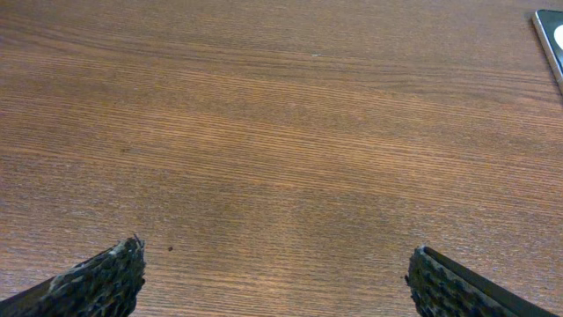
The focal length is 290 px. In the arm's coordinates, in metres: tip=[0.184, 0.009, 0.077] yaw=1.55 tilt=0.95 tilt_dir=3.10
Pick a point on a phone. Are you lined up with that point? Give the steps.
Phone: at (548, 18)
Where the gripper would land, going straight down: (274, 283)
Gap right in the picture ≈ 0.281 m
Gap up in the picture ≈ 0.258 m
Picture right, in the arm's axes = (cos(yaw), sin(yaw)) = (cos(1.55), sin(1.55)) = (0.021, 1.000)
Picture up, in the arm's axes = (-sin(yaw), cos(yaw)) = (-1.000, 0.021)
Move = gap right × picture right + gap up × picture up = 0.281 × (0.021, 1.000) + 0.258 × (-1.000, 0.021) = (-0.252, 0.286) m
Target = tip + move = (0.184, 0.009) + (-0.252, 0.286) = (-0.068, 0.295) m
Length of the move = √((-0.252)² + 0.286²) = 0.381 m
Lined up (within 0.02 m)? 0.381 ≥ 0.02, so no
